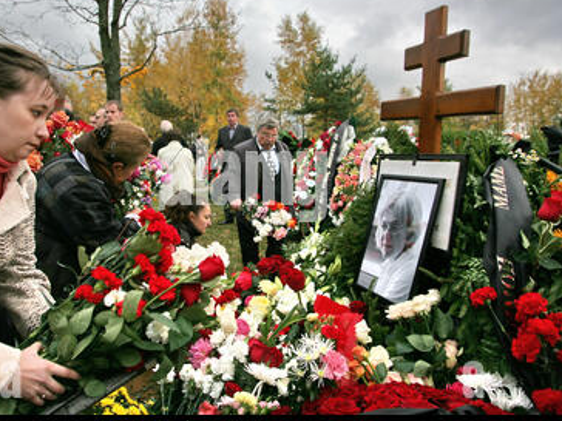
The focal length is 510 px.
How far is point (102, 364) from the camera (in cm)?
110.2
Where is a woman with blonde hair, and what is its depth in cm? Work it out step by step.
Position in the image: (85, 199)
Edge pixels: (53, 293), (122, 122)
Size in pixels = √((122 − 53)² + (293 − 122)²) = 184 px
True size ≈ 71.4 cm
Distance = focal length × true size / size in pixels = 510 × 71.4 / 184 = 197.9 cm
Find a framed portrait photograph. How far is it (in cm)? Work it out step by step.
Position in the image: (399, 235)
Edge pixels: (382, 296), (416, 178)
Size in pixels = √((416 − 382)² + (296 − 178)²) = 123 px
True size ≈ 36.9 cm
Distance = focal length × true size / size in pixels = 510 × 36.9 / 123 = 153.0 cm
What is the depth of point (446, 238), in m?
1.390
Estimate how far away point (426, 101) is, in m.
1.841
